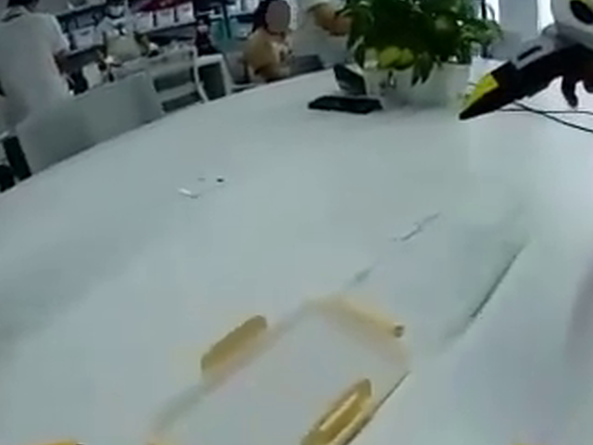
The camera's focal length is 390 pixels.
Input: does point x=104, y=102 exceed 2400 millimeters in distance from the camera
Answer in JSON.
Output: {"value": false}
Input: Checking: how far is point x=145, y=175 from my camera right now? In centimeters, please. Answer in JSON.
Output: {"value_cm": 68}
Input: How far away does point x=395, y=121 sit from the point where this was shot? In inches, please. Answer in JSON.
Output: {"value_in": 31}
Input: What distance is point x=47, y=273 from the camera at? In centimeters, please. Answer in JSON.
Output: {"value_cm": 43}
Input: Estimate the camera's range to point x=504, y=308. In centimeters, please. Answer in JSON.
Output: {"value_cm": 30}
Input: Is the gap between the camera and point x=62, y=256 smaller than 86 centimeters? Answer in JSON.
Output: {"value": true}
